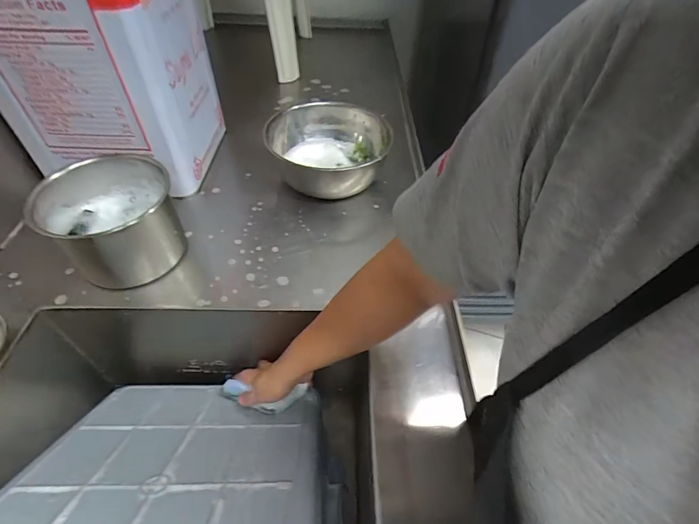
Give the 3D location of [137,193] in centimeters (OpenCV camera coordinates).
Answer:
(-30.8, -9.9, 54.7)

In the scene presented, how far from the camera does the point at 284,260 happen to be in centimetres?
53.6

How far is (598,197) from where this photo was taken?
14.6 centimetres

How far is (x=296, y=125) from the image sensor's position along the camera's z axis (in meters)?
0.677

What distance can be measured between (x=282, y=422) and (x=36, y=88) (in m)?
0.541

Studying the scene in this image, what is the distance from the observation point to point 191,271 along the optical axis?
0.519 meters

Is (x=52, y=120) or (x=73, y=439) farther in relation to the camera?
(x=52, y=120)

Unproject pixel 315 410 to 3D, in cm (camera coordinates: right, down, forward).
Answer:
(-4.7, 20.7, 52.6)

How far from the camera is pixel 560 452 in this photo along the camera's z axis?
0.161 metres

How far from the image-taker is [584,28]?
146mm

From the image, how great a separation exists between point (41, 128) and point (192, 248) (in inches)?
10.54

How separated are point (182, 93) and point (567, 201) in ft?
1.877

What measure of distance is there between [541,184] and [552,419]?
104 millimetres

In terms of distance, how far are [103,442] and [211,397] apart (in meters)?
0.141

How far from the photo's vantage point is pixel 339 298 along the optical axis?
15.68 inches

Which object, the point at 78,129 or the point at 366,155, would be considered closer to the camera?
the point at 78,129

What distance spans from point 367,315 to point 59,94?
502 mm

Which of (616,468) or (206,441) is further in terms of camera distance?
(206,441)

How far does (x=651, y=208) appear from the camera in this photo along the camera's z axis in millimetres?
133

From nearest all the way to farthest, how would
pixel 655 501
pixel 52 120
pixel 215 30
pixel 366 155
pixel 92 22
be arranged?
pixel 655 501 < pixel 92 22 < pixel 52 120 < pixel 366 155 < pixel 215 30

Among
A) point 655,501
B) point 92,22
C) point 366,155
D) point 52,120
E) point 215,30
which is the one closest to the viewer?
point 655,501

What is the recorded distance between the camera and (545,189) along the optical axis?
6.46 inches

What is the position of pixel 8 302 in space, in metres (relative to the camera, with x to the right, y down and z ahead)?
(-0.437, 0.052, 0.483)
